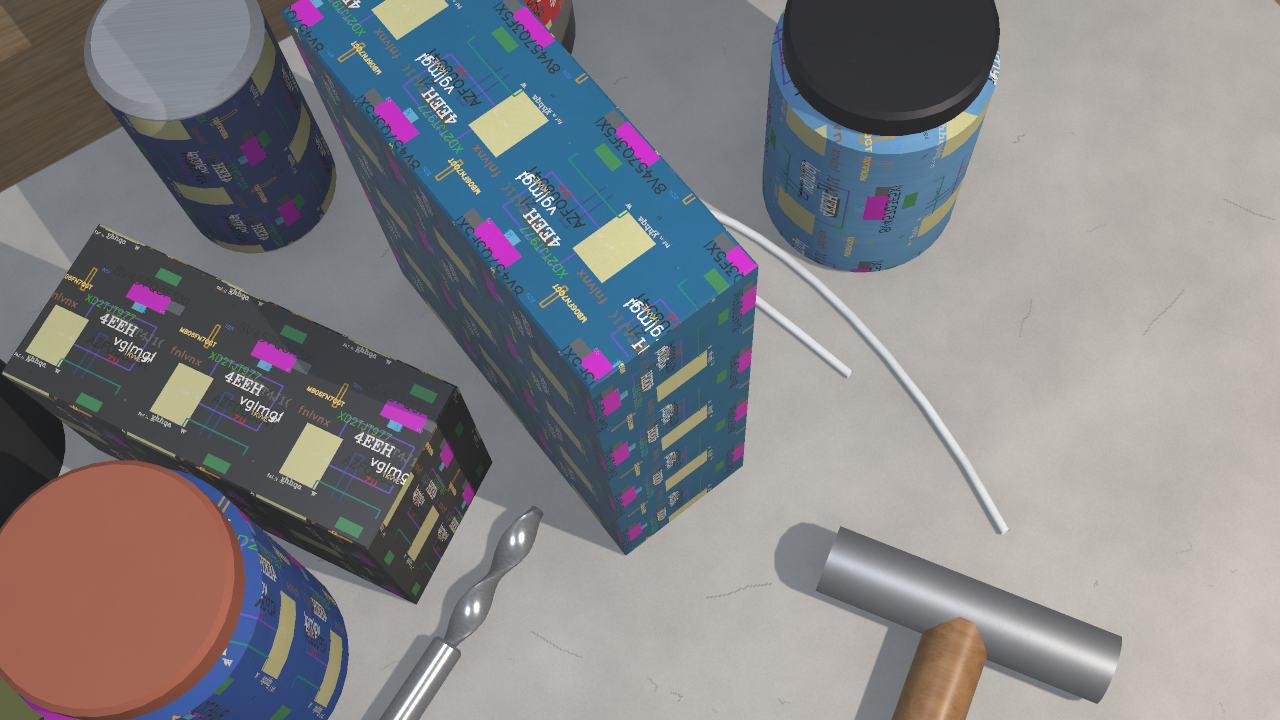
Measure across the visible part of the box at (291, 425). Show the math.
Physical span ≈ 17.2 cm
Edge pixels: (45, 305), (466, 510)
Span in pixels = √((466 - 45)² + (510 - 305)²) = 468 px
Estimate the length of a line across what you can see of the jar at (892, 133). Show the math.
Physical span ≈ 7.8 cm
Edge pixels: (766, 124), (976, 140)
Span in pixels = √((976 - 766)² + (140 - 124)²) = 211 px
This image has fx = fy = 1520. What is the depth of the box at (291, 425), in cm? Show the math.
Depth = focal length · physical span / span in pixels = 1520 · 17.2 / 468 = 55.9 cm
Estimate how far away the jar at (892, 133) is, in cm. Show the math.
Depth = focal length · physical span / span in pixels = 1520 · 7.8 / 211 = 56.2 cm
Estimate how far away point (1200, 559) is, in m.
0.586
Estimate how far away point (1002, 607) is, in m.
0.557
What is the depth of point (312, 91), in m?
0.676
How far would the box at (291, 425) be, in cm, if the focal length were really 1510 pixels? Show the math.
Depth = focal length · physical span / span in pixels = 1510 · 17.2 / 468 = 55.5 cm
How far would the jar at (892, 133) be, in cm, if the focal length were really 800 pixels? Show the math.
Depth = focal length · physical span / span in pixels = 800 · 7.8 / 211 = 29.6 cm
